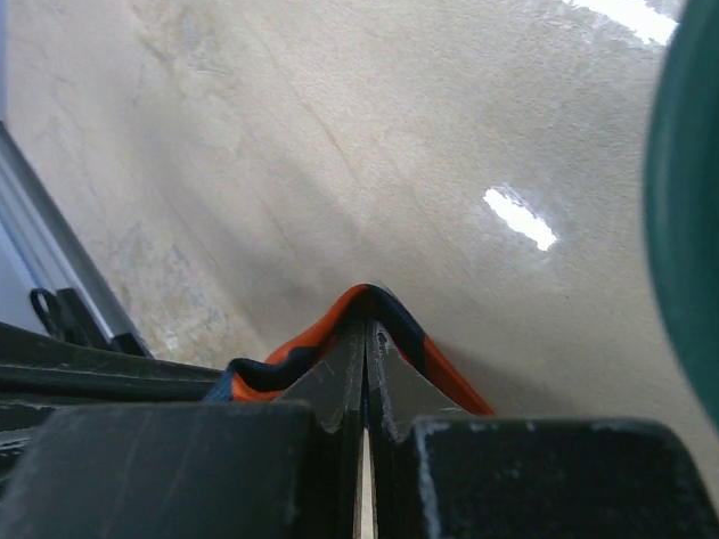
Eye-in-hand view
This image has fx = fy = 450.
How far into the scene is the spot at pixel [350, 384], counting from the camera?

Approx. 9.1 cm

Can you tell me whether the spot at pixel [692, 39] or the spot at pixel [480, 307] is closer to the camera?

The spot at pixel [692, 39]

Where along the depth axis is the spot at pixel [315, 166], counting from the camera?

Approx. 16.1 cm

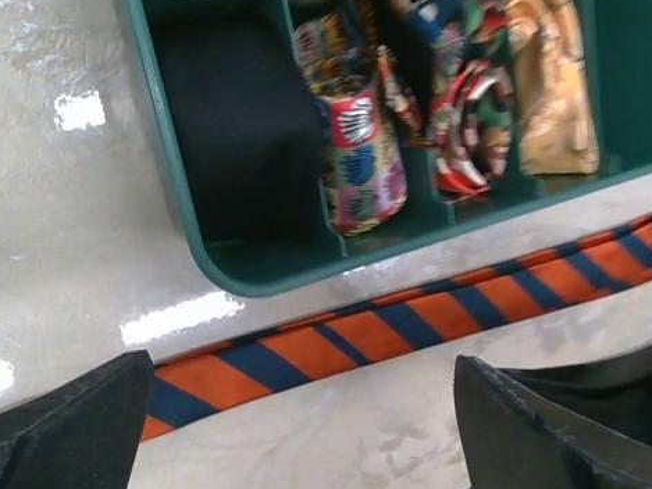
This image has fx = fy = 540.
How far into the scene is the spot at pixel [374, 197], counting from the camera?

Approx. 25.3 cm

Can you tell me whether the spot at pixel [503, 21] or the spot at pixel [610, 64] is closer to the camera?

The spot at pixel [503, 21]

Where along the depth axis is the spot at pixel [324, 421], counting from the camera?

Approx. 33.2 cm

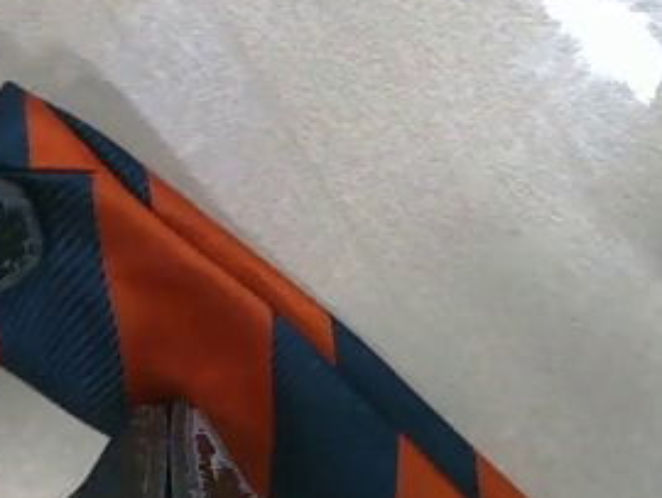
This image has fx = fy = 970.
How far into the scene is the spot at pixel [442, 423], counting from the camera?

Approx. 14.8 cm

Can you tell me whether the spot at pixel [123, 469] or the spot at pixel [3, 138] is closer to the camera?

The spot at pixel [123, 469]

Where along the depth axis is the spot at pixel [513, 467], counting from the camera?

Approx. 14.9 cm

